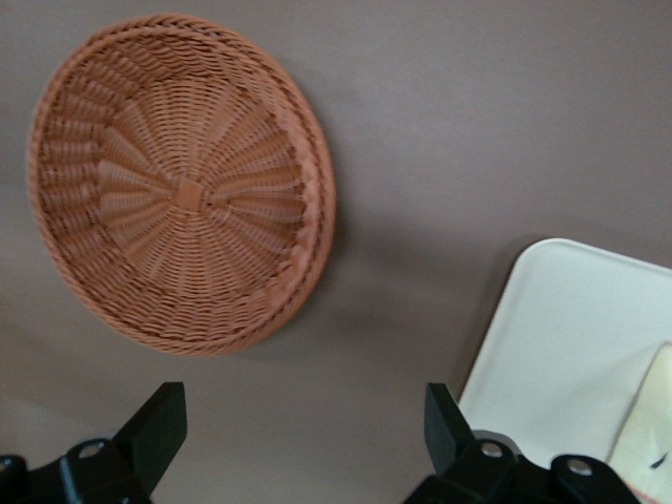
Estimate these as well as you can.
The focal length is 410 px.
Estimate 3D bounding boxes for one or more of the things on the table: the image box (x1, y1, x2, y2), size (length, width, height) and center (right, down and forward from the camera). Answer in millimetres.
1. brown wicker basket: [27, 14, 335, 354]; [279, 279, 59]; [-136, -51, 378] mm

